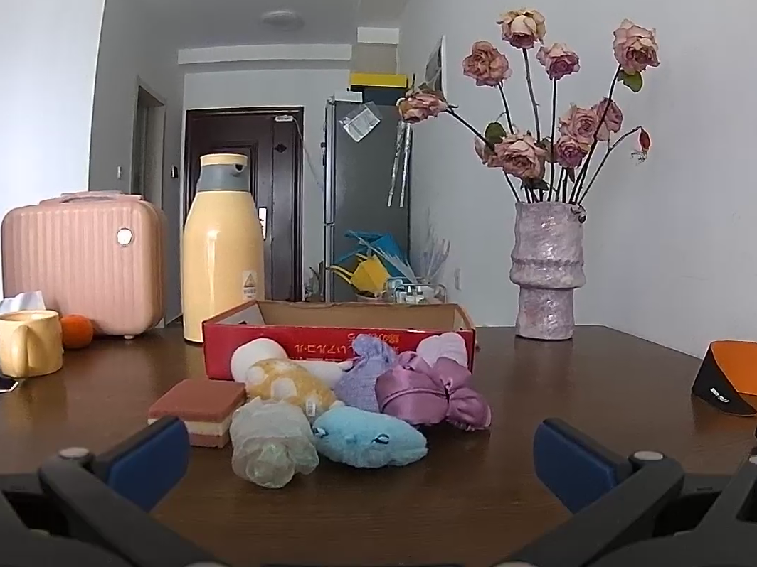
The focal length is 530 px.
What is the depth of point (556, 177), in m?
0.860
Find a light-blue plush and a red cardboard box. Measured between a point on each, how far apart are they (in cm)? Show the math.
Light-blue plush: at (352, 436), depth: about 37.9 cm
Red cardboard box: at (312, 330), depth: about 61.2 cm
Difference in the image plane: about 8.0 cm
Depth difference = 61.2 - 37.9 = 23.3 cm
Straight-line distance = sqrt(difference in the image plane^2 + depth difference^2) = sqrt(8.0^2 + 23.3^2) = 24.6 cm
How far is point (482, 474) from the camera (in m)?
0.383
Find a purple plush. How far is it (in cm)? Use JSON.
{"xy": [376, 356], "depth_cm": 54.6}
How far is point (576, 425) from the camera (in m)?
0.480
